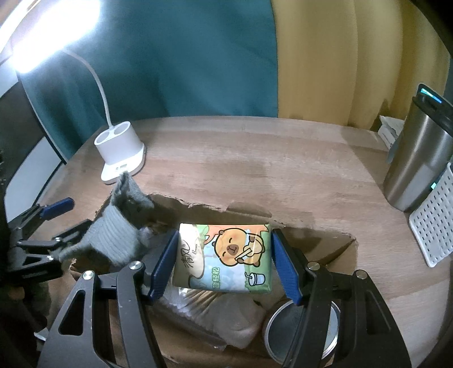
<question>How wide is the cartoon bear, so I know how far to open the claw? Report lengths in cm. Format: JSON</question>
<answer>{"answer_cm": 2.2}</answer>
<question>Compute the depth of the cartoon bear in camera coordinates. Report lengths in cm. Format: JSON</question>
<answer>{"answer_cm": 10.2}</answer>
